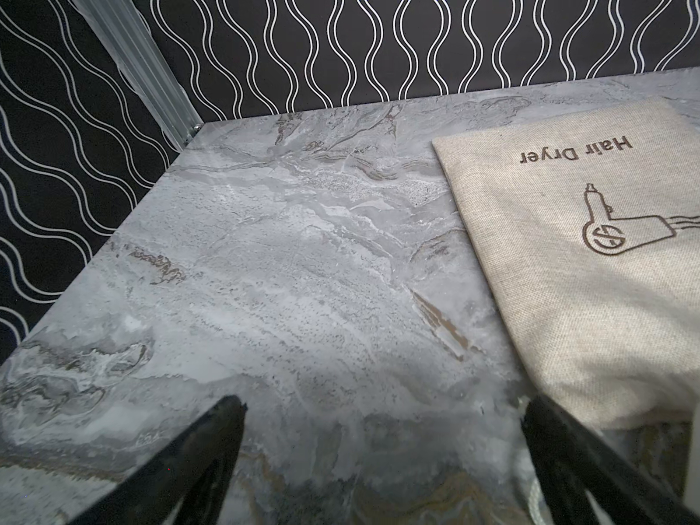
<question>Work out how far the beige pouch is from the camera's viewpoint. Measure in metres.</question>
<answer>0.175 m.</answer>
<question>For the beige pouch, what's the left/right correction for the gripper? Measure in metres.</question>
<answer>0.147 m to the right.</answer>
